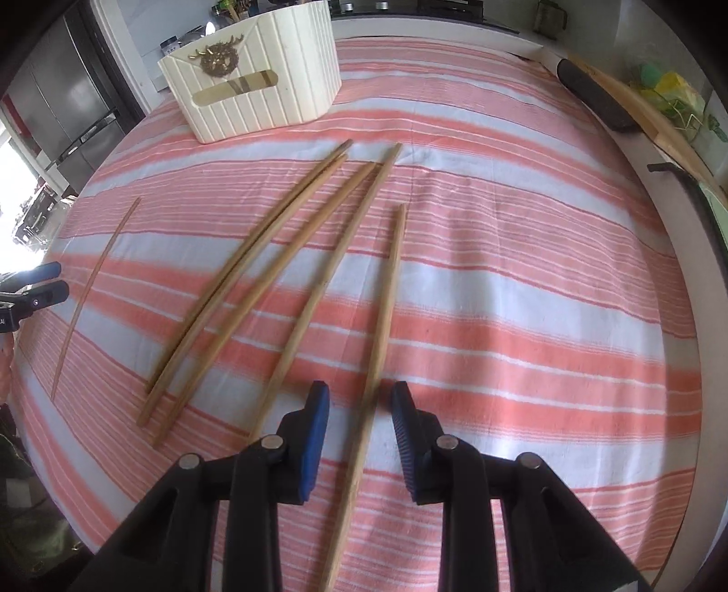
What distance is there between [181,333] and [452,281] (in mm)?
160

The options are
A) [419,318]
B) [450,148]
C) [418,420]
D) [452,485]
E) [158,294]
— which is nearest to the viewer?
[452,485]

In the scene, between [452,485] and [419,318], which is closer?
[452,485]

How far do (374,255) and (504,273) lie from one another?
7.4 centimetres

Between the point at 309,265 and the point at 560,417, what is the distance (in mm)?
160

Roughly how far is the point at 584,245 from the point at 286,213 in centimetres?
20.4

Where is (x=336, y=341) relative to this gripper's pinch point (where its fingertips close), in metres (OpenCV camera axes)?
(-0.012, -0.023, 0.008)

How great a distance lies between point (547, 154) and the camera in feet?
0.585

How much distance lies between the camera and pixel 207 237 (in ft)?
0.569

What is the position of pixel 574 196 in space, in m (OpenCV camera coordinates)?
(0.171, -0.095, 0.159)

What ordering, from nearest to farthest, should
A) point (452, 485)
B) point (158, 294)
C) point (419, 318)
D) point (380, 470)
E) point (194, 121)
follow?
point (452, 485) → point (380, 470) → point (419, 318) → point (158, 294) → point (194, 121)

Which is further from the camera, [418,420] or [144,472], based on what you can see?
[144,472]

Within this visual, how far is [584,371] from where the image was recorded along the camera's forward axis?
0.373ft

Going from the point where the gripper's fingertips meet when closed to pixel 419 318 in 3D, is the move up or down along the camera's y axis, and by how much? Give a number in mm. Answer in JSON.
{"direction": "up", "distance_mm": 35}

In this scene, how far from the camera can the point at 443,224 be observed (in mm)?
156

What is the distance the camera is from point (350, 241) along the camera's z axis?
0.157m

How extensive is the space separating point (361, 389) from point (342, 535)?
7.3cm

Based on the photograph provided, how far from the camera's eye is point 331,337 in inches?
5.43

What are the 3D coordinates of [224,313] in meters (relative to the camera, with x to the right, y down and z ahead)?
(-0.078, -0.001, 0.149)

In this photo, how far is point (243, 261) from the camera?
0.157 meters

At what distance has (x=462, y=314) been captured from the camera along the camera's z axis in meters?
0.134

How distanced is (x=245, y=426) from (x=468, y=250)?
15.2 centimetres

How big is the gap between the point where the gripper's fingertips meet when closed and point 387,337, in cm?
2.9

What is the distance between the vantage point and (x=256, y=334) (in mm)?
142

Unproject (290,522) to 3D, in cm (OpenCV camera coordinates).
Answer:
(-3.3, 9.8, 10.3)

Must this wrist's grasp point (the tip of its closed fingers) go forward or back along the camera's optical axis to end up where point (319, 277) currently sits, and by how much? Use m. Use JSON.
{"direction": "forward", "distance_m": 0.021}

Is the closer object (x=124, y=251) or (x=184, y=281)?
(x=184, y=281)
